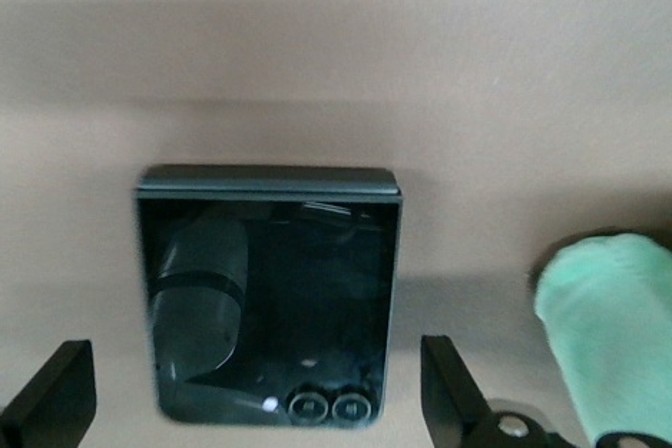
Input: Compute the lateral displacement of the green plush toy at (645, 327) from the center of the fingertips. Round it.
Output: right by 0.09 meters
